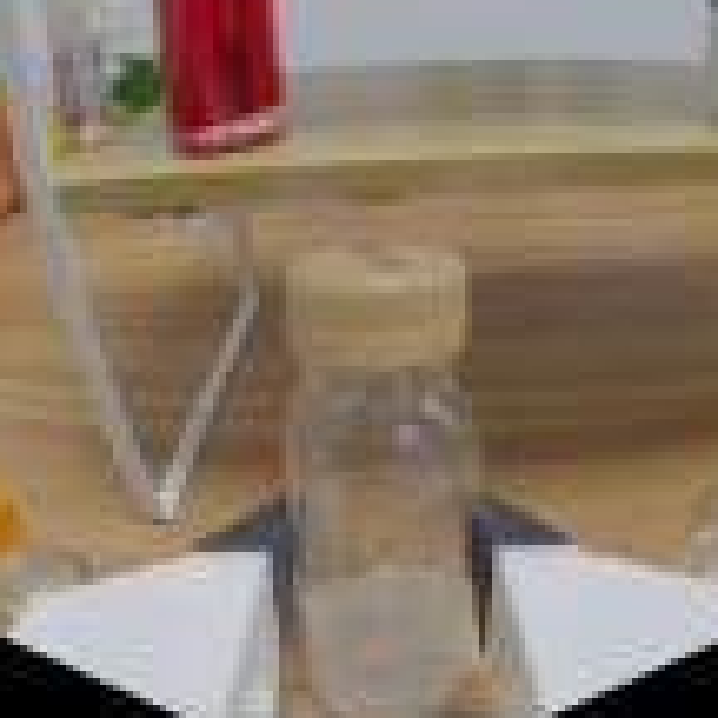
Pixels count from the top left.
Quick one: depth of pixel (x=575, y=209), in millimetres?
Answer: approximately 509mm
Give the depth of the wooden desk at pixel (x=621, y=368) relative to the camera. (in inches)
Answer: approximately 12.3in
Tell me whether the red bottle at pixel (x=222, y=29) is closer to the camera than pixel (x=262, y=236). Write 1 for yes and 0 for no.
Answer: 1
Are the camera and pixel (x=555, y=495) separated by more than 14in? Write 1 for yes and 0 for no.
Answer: 0
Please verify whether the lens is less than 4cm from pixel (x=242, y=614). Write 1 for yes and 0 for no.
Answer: 0
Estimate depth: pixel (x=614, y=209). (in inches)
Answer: approximately 19.7in
